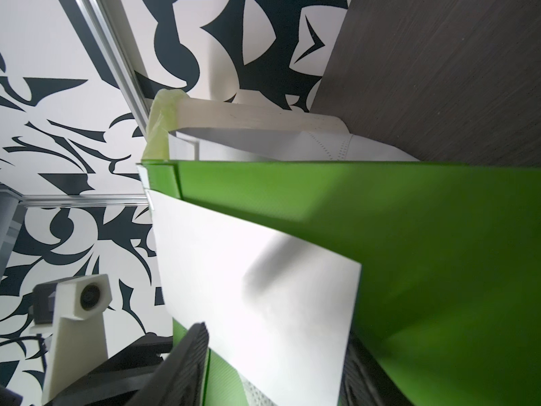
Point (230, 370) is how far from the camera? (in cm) 13.3 cm
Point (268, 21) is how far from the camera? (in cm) 41.8 cm
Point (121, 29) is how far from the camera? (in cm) 41.3 cm
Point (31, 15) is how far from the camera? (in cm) 38.0 cm
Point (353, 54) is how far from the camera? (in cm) 36.5 cm
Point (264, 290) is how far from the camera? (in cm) 10.0 cm
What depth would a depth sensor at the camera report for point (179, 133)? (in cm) 19.8 cm
